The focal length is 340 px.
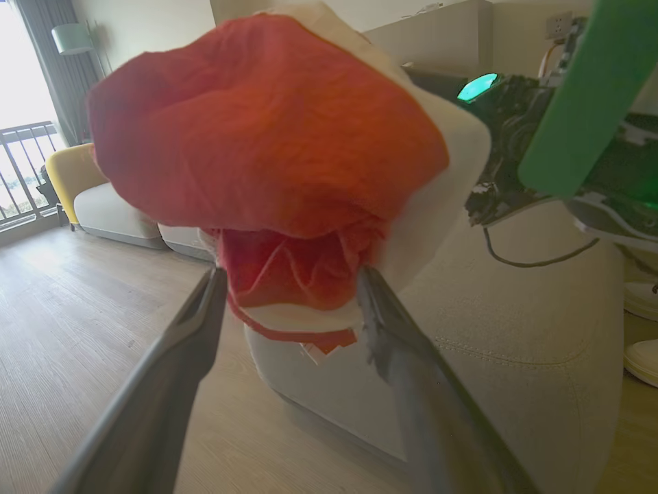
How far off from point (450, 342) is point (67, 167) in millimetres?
2577

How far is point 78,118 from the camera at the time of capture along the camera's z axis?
2.605 metres

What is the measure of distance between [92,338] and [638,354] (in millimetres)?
1504

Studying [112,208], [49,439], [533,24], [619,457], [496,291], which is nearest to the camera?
[496,291]

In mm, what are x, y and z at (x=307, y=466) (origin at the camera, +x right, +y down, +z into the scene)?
(-41, 410, 631)

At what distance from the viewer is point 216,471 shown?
0.635 meters

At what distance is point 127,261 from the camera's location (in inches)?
65.69

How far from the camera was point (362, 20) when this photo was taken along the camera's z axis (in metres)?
1.661

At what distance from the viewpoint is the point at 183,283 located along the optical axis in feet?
4.471

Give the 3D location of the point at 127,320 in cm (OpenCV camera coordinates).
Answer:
(-72.7, 26.4, 116.0)

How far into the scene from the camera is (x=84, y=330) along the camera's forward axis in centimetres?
113.1

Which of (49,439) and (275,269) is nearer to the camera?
(275,269)

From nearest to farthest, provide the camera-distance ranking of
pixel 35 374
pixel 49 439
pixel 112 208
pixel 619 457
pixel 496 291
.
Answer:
pixel 496 291
pixel 619 457
pixel 49 439
pixel 35 374
pixel 112 208

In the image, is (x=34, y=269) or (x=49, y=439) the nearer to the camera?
(x=49, y=439)

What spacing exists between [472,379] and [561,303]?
0.146m

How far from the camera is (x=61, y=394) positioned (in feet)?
2.819

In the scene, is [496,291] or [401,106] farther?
[496,291]

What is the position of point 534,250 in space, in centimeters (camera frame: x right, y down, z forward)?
(30.0, 0.5, 51.5)

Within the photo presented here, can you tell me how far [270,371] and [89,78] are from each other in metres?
3.189

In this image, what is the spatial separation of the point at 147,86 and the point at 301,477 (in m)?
0.690

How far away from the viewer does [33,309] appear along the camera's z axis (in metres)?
1.322

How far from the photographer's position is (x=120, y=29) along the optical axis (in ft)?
7.439

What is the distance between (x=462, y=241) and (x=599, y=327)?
20.9cm
